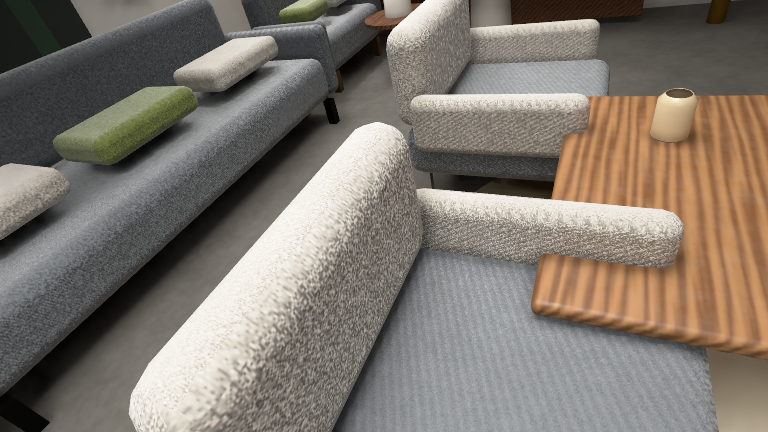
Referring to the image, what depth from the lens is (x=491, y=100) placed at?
160.7 centimetres

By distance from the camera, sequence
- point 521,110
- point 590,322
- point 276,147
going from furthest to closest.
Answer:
point 276,147 > point 521,110 > point 590,322

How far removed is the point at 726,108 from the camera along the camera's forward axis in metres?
1.481

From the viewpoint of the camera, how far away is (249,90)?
101.93 inches

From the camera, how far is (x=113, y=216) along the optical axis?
1.730 m

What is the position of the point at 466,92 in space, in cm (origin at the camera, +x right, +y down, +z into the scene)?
(41.7, -62.4, 211.1)

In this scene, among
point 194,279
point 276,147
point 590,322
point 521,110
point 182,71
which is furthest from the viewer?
point 276,147

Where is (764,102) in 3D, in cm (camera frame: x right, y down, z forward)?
(133.6, -39.8, 146.5)

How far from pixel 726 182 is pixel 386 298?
103.4cm

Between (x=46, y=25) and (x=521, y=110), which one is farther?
(x=46, y=25)

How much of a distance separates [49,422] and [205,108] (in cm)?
169.9

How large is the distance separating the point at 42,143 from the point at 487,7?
11.459 ft

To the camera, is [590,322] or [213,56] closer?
[590,322]

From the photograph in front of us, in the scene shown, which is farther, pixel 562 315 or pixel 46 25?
pixel 46 25

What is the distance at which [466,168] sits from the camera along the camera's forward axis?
188.7 cm

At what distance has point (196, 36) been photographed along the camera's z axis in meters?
2.873

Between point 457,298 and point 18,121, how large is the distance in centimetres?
227.6

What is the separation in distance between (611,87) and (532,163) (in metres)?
1.467

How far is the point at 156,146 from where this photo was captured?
2177mm

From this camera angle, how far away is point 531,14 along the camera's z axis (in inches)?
150.20

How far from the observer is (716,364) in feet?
3.845

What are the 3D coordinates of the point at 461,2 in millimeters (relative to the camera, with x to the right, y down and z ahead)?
(382, -1053, 2059)

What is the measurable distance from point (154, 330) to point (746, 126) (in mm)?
2382
